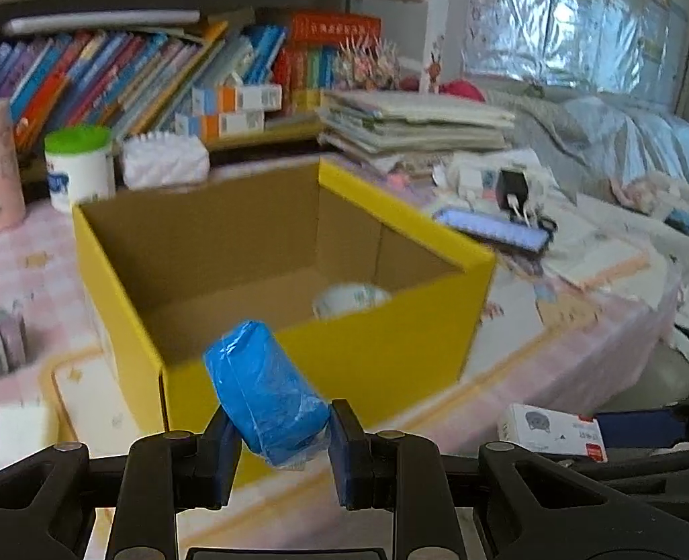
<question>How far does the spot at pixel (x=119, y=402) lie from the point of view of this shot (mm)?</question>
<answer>339 millimeters</answer>
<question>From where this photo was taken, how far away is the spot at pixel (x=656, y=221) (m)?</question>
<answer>1.306 meters</answer>
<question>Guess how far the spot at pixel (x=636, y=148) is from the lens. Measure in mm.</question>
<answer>1861 millimeters</answer>
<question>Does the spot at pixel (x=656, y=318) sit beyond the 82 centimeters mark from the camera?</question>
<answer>no</answer>
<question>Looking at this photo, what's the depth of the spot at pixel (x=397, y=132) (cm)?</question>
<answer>75.3 centimeters</answer>
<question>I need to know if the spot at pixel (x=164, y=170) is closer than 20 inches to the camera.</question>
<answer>no</answer>
